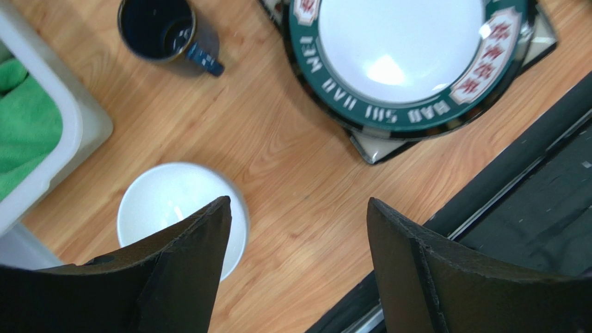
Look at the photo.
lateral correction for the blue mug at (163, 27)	left
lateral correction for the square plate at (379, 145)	right
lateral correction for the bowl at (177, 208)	left
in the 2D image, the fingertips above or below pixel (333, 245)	above
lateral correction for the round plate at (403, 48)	right
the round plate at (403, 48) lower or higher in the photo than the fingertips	higher
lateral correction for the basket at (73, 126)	left
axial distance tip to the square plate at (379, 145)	12.6 cm
